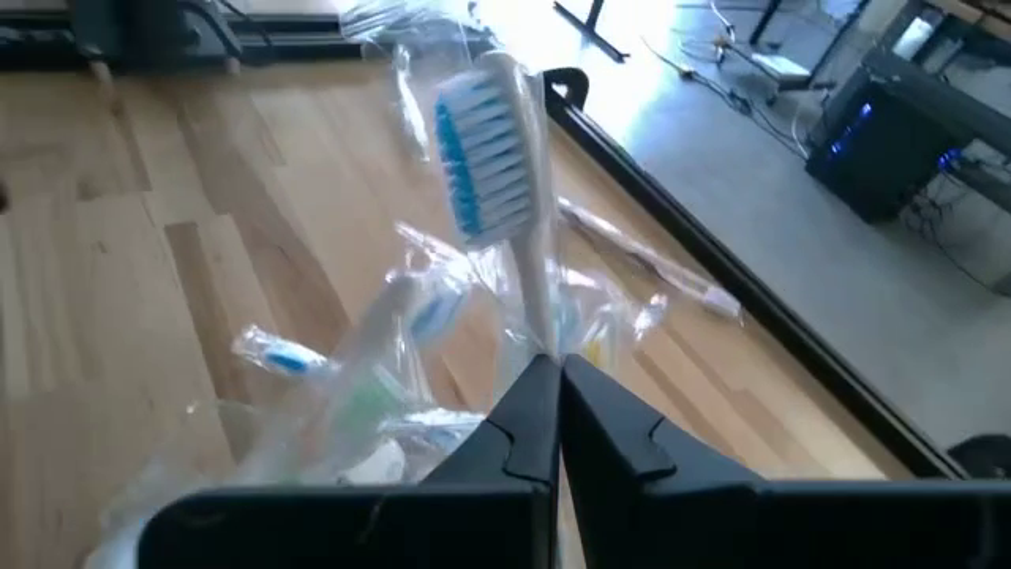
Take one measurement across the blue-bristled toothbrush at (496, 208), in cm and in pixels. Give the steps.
Physical size ≈ 1.9 cm
Edge pixels: (456, 216), (554, 198)
Size in pixels = sqrt((554 - 456)^2 + (216 - 198)^2) = 100 px
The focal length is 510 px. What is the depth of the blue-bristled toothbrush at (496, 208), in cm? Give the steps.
Depth = focal length * physical size / size in pixels = 510 * 1.9 / 100 = 9.7 cm
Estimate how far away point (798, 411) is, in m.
0.391
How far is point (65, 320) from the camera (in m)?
0.295
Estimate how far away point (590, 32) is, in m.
3.150
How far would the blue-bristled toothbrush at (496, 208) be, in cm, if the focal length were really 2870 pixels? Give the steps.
Depth = focal length * physical size / size in pixels = 2870 * 1.9 / 100 = 54.5 cm
